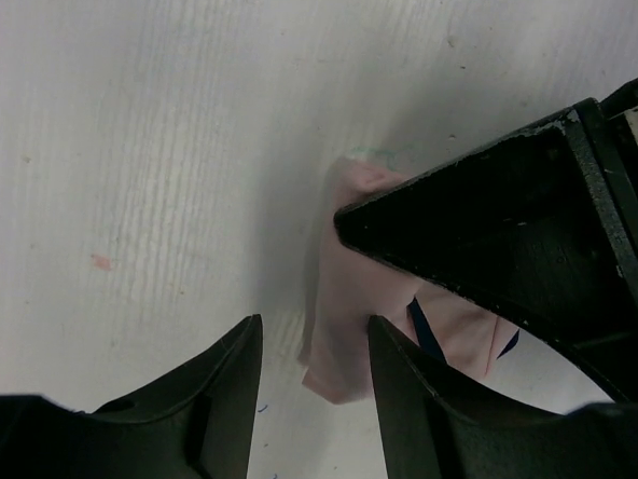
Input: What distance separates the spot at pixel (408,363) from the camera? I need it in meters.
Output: 0.10 m
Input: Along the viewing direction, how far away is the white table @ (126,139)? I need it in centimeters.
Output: 16 cm
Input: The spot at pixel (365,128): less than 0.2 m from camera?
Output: Yes
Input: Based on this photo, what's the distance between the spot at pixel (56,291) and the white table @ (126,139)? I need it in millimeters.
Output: 70 mm
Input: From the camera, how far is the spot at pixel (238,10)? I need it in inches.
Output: 6 in
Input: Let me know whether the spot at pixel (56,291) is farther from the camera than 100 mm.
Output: Yes
